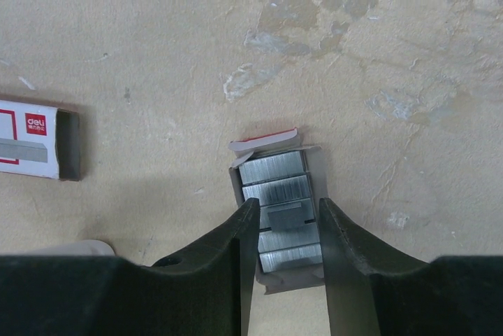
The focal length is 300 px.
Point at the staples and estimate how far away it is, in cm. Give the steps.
Position in the image: (273, 170)
Edges: (239, 174), (303, 161)
Apparent size = √((303 − 239)² + (174 − 161)²) = 65 px
Physical size ≈ 3.4 cm
Distance from the camera = focal length × physical size / apparent size = 300 × 3.4 / 65 = 15.7 cm
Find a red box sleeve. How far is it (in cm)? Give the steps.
Position in the image: (28, 136)
Edges: (31, 175), (39, 105)
Apparent size = √((39 − 31)² + (175 − 105)²) = 70 px
Physical size ≈ 3.6 cm
Distance from the camera = focal length × physical size / apparent size = 300 × 3.6 / 70 = 15.4 cm
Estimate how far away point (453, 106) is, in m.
0.158
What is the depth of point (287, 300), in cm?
18.4
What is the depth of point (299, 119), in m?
0.161
